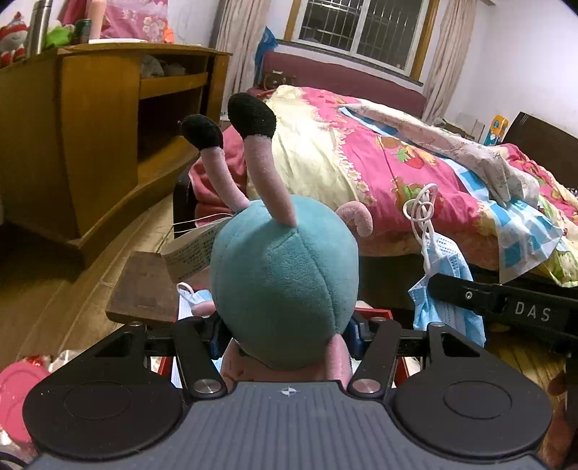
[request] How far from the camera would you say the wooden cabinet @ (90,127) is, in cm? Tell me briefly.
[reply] The wooden cabinet @ (90,127) is at a depth of 50.1 centimeters.
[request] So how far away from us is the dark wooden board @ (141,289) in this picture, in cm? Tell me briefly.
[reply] The distance between the lens and the dark wooden board @ (141,289) is 39.3 centimeters.
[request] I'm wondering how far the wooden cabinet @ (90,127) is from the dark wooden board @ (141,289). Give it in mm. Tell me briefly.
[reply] The dark wooden board @ (141,289) and the wooden cabinet @ (90,127) are 467 millimeters apart.
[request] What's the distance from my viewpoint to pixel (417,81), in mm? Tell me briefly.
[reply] Seen from the camera, pixel (417,81) lies at a depth of 2306 millimeters.
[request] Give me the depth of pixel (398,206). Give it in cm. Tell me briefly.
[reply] The depth of pixel (398,206) is 42.7 centimeters.
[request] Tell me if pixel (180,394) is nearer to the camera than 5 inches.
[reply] Yes
